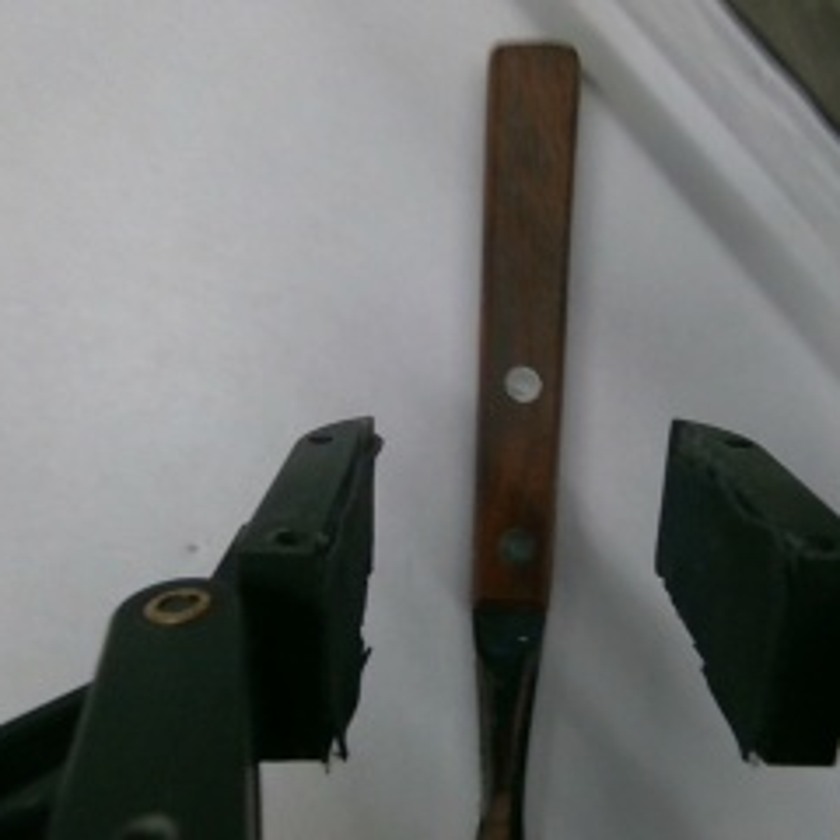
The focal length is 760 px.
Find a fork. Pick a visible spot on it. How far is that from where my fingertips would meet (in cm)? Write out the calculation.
Where the fingertips would meet: pixel (503, 465), depth: about 11.2 cm
Fork: pixel (519, 435), depth: about 12.8 cm
Forward = object depth - fingertip depth = 12.8 - 11.2 = 1.6 cm
Right of the fingertips: about 0.4 cm
Down from the fingertips: about -0.4 cm
Distance = sqrt(forward^2 + right^2 + down^2) = sqrt(1.6^2 + 0.4^2 + (-0.4)^2) = 1.7 cm
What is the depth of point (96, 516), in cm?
13.1
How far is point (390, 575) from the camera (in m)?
0.13
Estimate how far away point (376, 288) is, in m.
0.14
